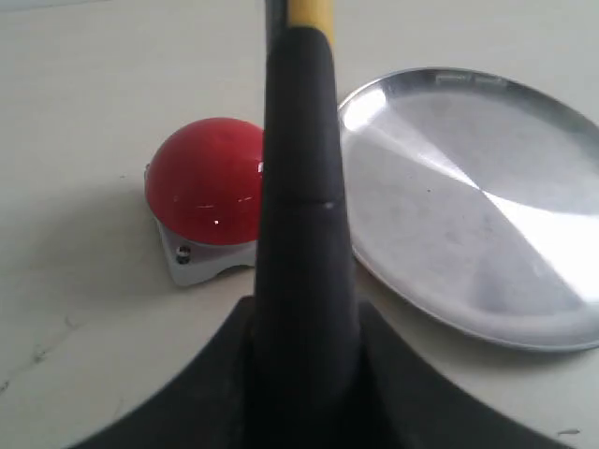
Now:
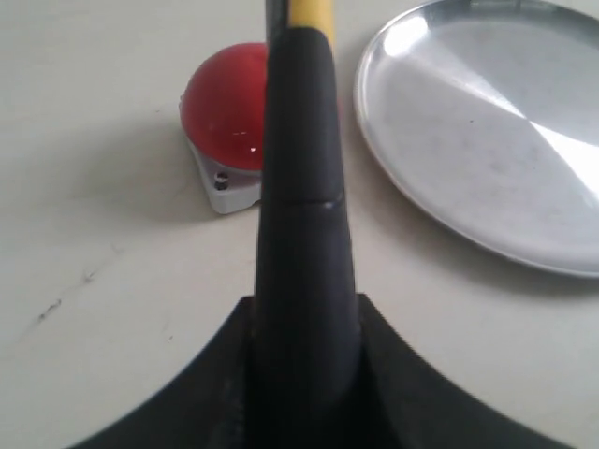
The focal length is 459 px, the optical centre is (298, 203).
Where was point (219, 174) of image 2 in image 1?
[181, 248]
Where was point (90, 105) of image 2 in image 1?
[52, 170]
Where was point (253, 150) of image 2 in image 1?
[217, 222]
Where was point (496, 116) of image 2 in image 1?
[451, 186]
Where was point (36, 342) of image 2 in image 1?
out of view
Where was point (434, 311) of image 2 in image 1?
hidden
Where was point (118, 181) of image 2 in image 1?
[77, 251]
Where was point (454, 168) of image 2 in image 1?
[413, 238]
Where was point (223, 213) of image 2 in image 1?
[185, 286]
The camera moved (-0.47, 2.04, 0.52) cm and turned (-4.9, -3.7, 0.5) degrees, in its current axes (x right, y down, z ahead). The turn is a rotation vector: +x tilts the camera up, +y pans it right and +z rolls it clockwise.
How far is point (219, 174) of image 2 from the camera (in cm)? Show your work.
In image 1: (181, 248)
Lens distortion: small
With the camera's turn undone = (181, 248) rotated by (4.9, 3.7, -0.5) degrees = (213, 209)
Shift in y = 209 - 174 = 35 px
Pixels from centre = 209 - 203 = 6 px
Depth = (focal length · move down - pixels from centre · move ahead) / shift = (459 · 2.04 - 6 · 0.52) / 35 = (936.36 - 3.12) / 35 = 933.24 / 35 = 26.7 cm
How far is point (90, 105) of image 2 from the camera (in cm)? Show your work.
In image 1: (52, 170)
Lens distortion: small
With the camera's turn undone = (52, 170) rotated by (4.9, 3.7, -0.5) degrees = (86, 134)
Shift in y = 134 - 105 = 29 px
Pixels from centre = 134 - 203 = -69 px
Depth = (focal length · move down - pixels from centre · move ahead) / shift = (459 · 2.04 - (-69) · 0.52) / 29 = (936.36 - (-35.88)) / 29 = 972.24 / 29 = 33.5 cm
